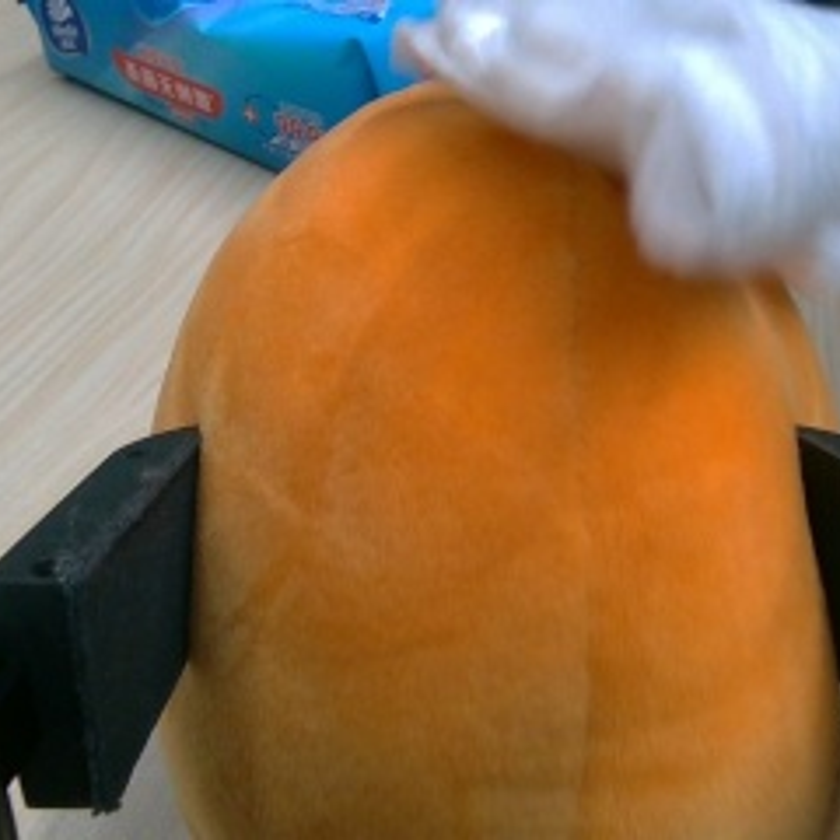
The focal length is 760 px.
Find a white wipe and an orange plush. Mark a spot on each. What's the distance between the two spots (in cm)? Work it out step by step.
White wipe: at (796, 120), depth ≈ 7.7 cm
Orange plush: at (512, 656), depth ≈ 6.9 cm
Offset in the image plane ≈ 6.0 cm
Depth offset = 7.7 - 6.9 = 0.8 cm
Total distance = √(offset in the image plane² + depth offset²) = √(6.0² + 0.8²) = 6.1 cm
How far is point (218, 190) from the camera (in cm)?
28.9
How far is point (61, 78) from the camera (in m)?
0.346
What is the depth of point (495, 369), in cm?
7.5
